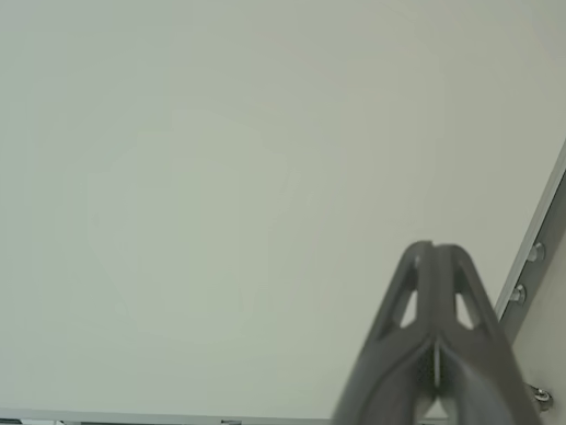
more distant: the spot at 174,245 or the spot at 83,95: spot at 174,245
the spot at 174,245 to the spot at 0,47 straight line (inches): 12.7
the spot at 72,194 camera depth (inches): 32.3
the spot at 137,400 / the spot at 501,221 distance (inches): 28.4
